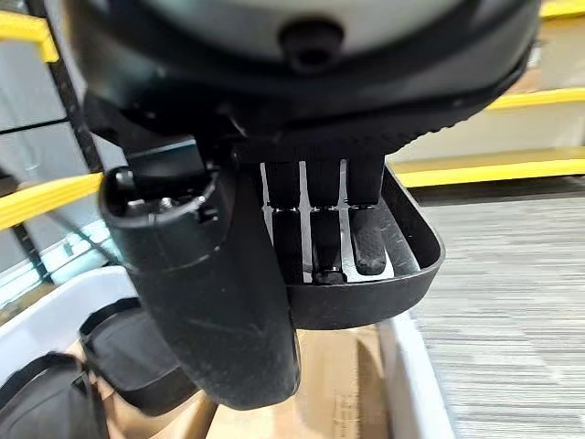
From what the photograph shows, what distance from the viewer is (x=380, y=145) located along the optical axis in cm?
7.8

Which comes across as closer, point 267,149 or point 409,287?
point 267,149

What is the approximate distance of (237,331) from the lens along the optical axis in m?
0.071

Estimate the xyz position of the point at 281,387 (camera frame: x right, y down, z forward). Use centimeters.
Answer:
(-0.4, 4.9, 8.6)

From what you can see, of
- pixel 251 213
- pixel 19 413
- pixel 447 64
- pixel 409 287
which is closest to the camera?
pixel 447 64

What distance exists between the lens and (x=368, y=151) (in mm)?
82

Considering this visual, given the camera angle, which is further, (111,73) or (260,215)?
(260,215)

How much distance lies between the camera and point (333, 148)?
3.14 inches

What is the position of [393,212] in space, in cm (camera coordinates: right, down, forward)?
(6.7, -1.1, 18.4)

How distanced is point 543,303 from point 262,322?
3.600 ft

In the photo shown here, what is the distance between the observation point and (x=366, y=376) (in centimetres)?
33.2

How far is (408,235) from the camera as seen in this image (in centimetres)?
16.7

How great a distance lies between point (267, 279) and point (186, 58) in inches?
1.98

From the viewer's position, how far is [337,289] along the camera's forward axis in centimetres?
9.8

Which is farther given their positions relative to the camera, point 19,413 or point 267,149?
point 19,413

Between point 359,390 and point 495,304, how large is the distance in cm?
78.2

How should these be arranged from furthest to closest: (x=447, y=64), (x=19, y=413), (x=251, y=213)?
(x=19, y=413) → (x=251, y=213) → (x=447, y=64)

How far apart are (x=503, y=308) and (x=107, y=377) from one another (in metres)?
1.003

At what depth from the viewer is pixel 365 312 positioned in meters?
0.105

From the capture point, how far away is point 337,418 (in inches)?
11.56

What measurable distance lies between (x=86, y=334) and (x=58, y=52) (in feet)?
2.511

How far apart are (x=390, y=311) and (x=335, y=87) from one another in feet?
0.289

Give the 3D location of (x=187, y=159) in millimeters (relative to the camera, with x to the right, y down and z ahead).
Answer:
(-22, -15, 57)
